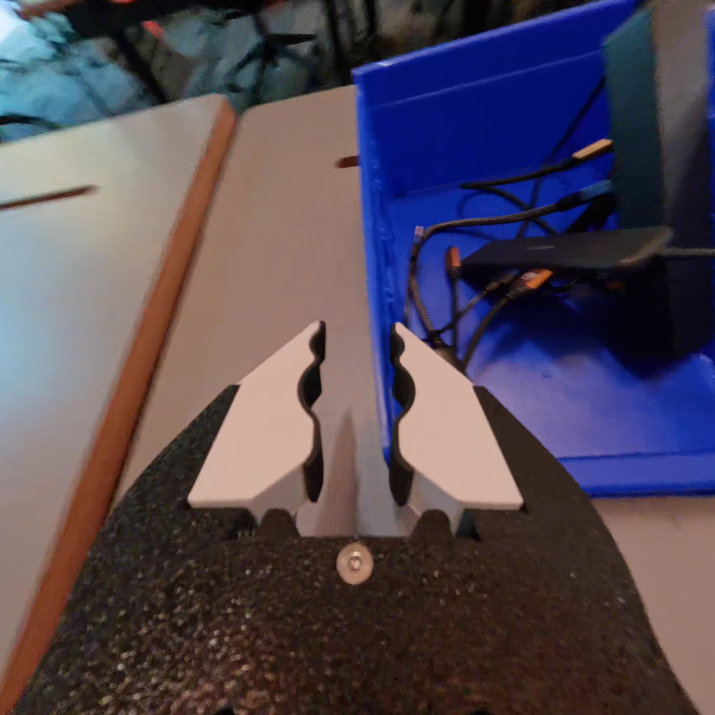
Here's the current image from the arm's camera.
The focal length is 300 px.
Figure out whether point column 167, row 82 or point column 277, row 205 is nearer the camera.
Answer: Closer: point column 277, row 205
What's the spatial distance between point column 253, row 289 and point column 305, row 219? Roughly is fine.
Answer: approx 4 inches
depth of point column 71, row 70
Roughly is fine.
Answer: Estimated at 112 inches.
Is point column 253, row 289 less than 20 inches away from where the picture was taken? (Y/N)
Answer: Y
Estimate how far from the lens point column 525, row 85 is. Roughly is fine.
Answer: Estimated at 9 inches.
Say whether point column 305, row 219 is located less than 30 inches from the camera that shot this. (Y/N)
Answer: Y
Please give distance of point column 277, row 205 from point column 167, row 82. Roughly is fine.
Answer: It's about 94 inches.
